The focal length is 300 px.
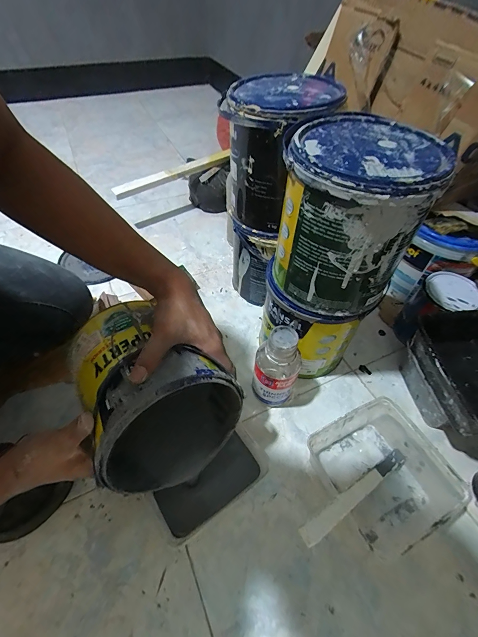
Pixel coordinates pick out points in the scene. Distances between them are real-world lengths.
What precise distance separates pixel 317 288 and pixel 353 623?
1.400ft

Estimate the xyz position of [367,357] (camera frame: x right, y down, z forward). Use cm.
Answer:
(26.8, 8.1, 63.0)

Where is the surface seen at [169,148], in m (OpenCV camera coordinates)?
(-0.303, -0.747, 1.322)

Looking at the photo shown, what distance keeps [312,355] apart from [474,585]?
37.0 centimetres

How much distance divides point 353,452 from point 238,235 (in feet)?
1.46

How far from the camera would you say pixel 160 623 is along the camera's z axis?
37.5 cm

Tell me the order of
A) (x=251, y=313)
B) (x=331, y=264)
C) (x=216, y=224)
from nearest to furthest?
(x=331, y=264), (x=251, y=313), (x=216, y=224)

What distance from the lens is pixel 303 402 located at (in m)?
0.56

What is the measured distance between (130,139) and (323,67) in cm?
103.7

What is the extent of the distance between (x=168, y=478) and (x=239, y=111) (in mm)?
519

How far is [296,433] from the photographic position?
20.85 inches

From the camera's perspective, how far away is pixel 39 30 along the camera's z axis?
1.46 m

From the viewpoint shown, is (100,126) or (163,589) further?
(100,126)

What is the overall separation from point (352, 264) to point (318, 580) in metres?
0.42

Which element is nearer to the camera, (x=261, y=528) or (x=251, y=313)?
(x=261, y=528)

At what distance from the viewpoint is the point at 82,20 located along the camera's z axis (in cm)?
150.5

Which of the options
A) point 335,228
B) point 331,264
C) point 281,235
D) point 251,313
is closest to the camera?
point 335,228

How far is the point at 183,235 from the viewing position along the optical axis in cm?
88.2

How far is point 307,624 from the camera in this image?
37.6 centimetres

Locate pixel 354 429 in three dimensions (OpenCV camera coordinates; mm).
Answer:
(203, 196, 532)

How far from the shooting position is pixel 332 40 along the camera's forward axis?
63.6cm

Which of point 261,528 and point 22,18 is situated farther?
point 22,18

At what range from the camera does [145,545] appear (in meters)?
0.42
